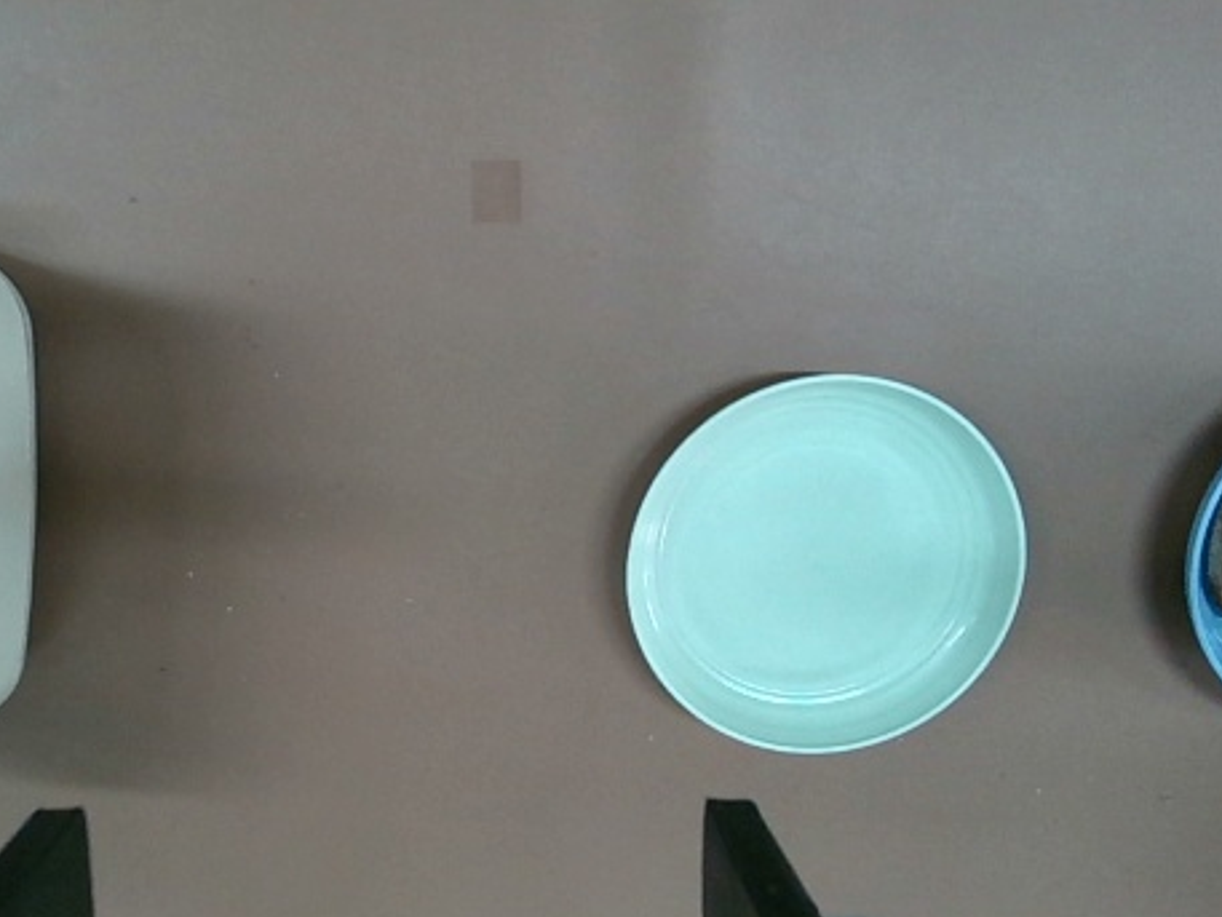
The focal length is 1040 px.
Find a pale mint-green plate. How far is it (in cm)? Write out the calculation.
Pixel: (824, 557)
Edges: (629, 564), (1025, 564)
Apparent size = 1025 - 629 = 396 px
Physical size: about 19.9 cm
Distance from the camera = focal length * physical size / apparent size = 1040 * 19.9 / 396 = 52.3 cm
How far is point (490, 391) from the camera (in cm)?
52.3
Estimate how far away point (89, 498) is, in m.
0.536
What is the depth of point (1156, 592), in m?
0.541
